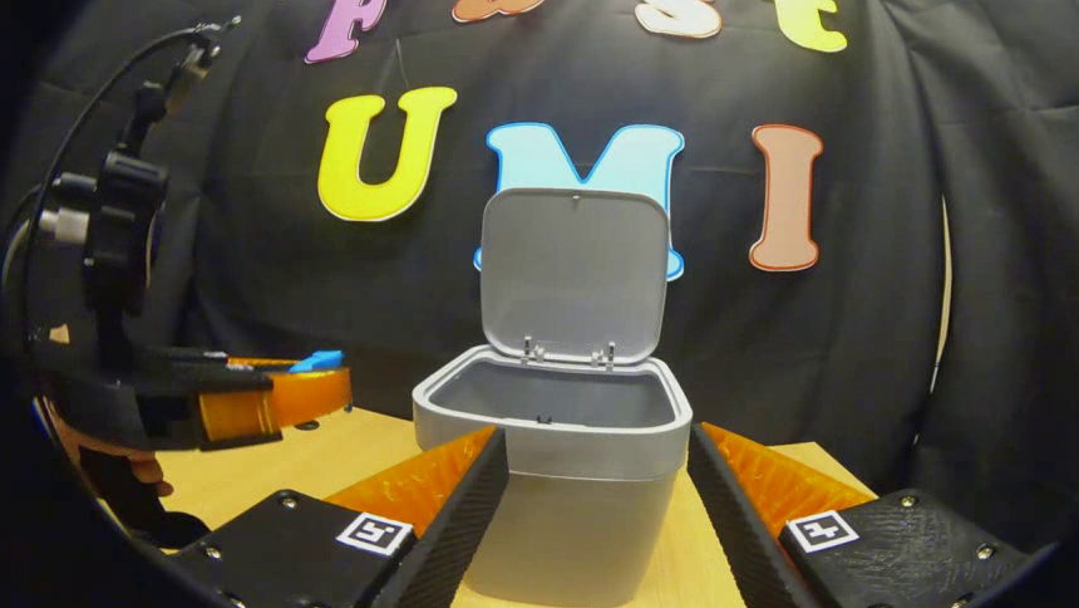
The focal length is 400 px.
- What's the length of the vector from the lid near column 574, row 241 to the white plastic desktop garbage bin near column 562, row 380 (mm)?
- Approximately 172 millimeters.
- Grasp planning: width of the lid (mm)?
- Approximately 191 millimeters.
